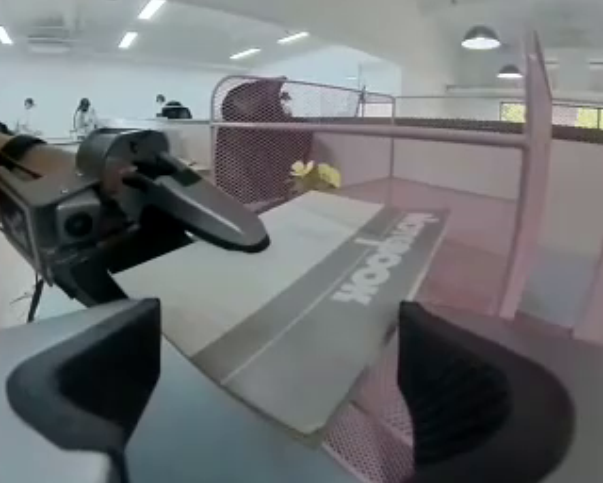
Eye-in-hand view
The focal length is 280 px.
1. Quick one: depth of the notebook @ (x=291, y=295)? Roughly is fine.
~5 inches
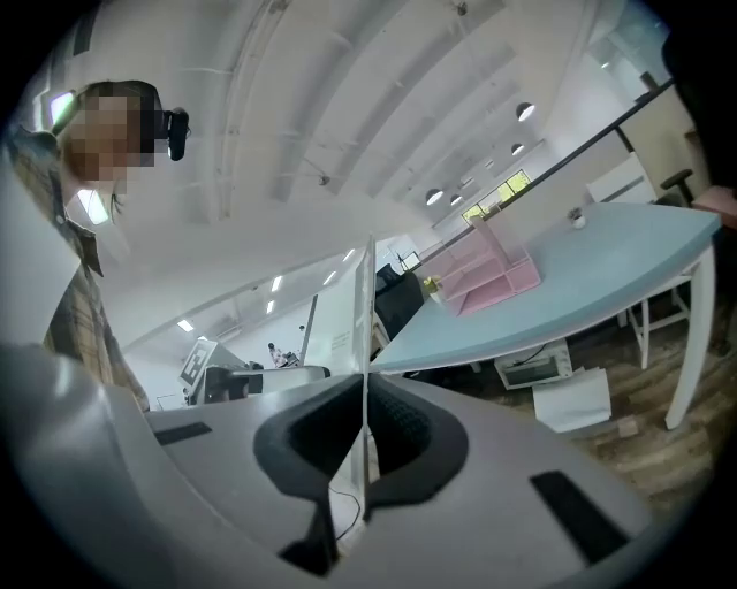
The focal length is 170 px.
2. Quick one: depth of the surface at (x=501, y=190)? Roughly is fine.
~181 inches
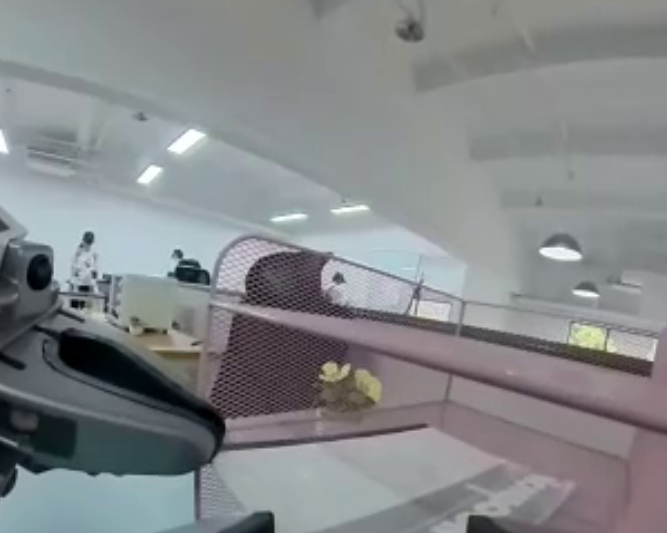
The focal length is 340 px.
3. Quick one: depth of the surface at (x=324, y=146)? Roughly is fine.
~137 inches
